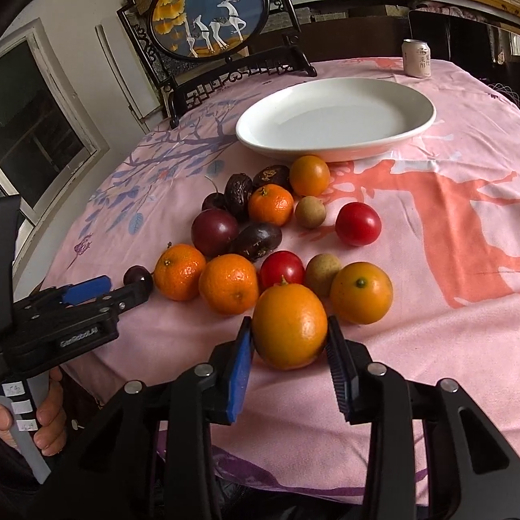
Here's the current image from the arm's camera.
* **width across the orange kumquat-like fruit:** 3 cm.
* **the empty white oval plate vs the orange kumquat-like fruit nearer:** The orange kumquat-like fruit.
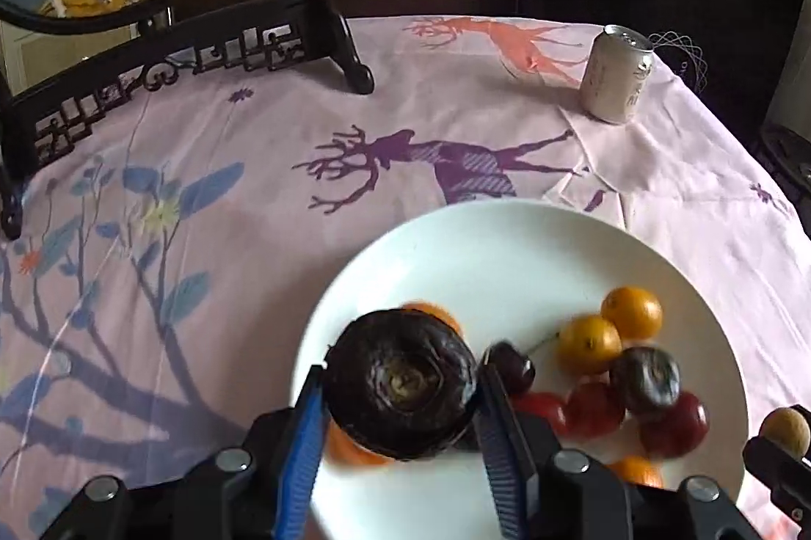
* **width across the dark purple-brown round fruit:** 4 cm.
* **the white plate vs the dark purple-brown round fruit nearer:** The dark purple-brown round fruit.
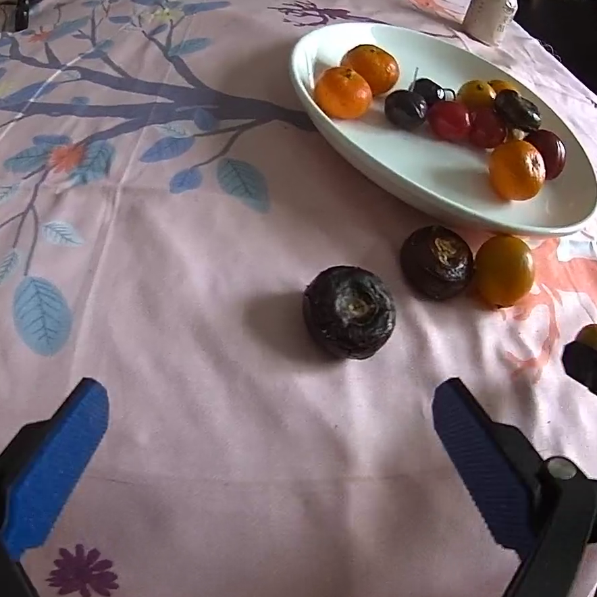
* **width across the dark wrinkled fruit:** 4 cm.
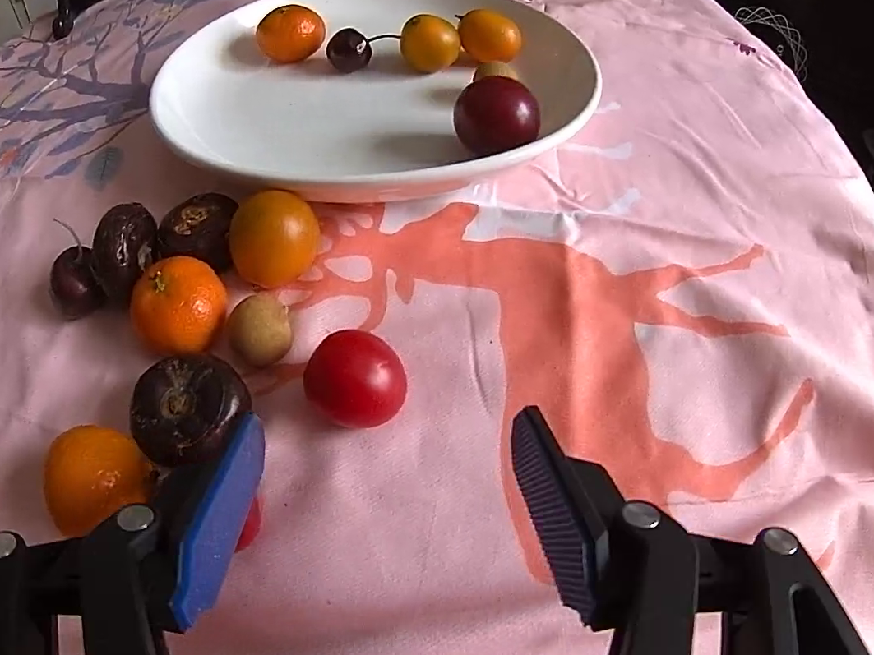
* **width across the red tomato:** 3 cm.
